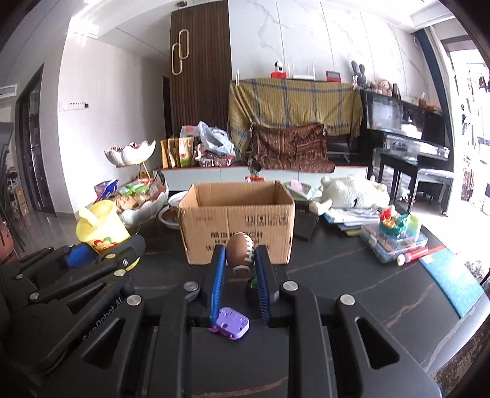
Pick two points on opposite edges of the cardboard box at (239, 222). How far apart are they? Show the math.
True span ≈ 22.9 cm
Opposite edges: (179, 223), (293, 222)
Span in pixels = √((293 - 179)² + (223 - 222)²) = 114 px
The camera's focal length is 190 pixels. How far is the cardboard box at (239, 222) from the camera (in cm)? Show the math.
Depth = focal length · true span / span in pixels = 190 · 22.9 / 114 = 38.2 cm
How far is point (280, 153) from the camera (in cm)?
164.7
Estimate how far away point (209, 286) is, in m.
0.07
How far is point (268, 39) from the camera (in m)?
1.38
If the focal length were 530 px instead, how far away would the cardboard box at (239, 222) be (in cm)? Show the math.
Depth = focal length · true span / span in pixels = 530 · 22.9 / 114 = 106.5 cm
